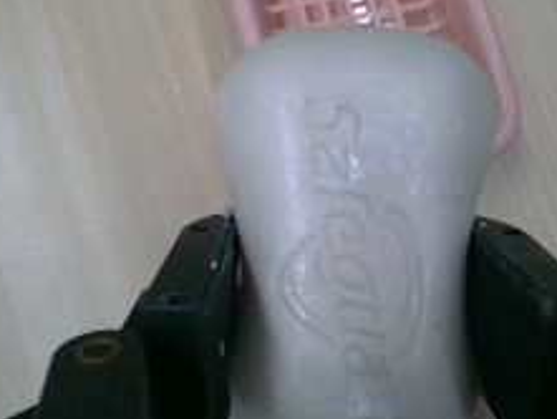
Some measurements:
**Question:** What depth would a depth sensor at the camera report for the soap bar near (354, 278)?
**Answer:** 7.2 cm.

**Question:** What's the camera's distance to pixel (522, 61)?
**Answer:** 21.7 cm.

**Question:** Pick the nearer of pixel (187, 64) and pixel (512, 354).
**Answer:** Pixel (512, 354).

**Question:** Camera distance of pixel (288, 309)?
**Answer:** 7.3 cm.

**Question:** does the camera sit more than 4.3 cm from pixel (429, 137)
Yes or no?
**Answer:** Yes.

